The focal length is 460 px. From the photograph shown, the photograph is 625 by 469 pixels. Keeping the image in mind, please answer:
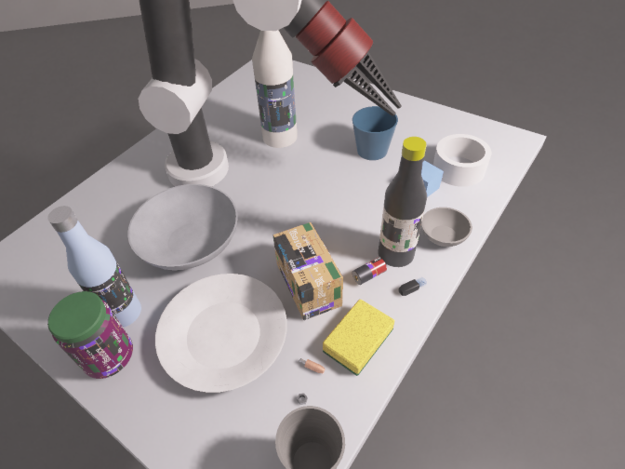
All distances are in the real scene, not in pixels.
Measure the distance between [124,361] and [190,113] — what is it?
413 mm

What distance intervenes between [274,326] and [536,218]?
1536mm

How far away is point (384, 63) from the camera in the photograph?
2702mm

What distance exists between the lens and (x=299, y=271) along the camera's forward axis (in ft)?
2.216

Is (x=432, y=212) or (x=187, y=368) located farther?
(x=432, y=212)

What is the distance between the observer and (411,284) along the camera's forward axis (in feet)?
2.405

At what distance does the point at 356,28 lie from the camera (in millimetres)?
664

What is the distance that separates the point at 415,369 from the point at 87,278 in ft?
3.754

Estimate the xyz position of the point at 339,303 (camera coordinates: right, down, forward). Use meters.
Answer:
(0.040, 0.107, 0.717)

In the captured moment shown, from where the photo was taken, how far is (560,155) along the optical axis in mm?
2127

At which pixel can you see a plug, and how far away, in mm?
[412,286], 731 mm

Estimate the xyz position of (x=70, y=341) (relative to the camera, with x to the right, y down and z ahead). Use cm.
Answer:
(-31.0, 13.6, 56.9)

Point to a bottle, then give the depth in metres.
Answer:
(95,266), 0.605 metres

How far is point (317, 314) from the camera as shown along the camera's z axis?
715 mm

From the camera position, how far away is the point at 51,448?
52.95 inches

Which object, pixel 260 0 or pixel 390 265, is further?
pixel 390 265

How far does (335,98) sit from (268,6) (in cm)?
48.7

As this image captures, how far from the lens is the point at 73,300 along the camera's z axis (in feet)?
1.973

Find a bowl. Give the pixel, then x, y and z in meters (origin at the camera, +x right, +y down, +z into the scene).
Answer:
[446,226], at (0.232, -0.013, 0.822)

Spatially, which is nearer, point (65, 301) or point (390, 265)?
point (65, 301)
